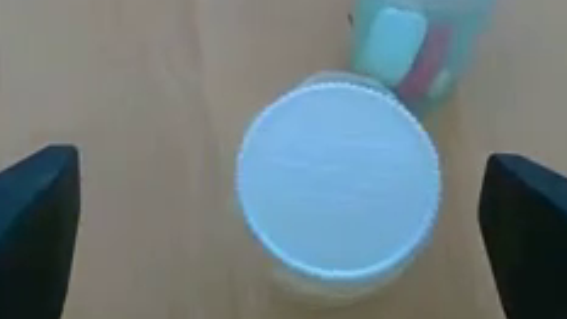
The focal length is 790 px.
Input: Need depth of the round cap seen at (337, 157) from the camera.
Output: 10.5 centimetres
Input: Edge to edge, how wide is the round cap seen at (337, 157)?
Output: 2.7 centimetres
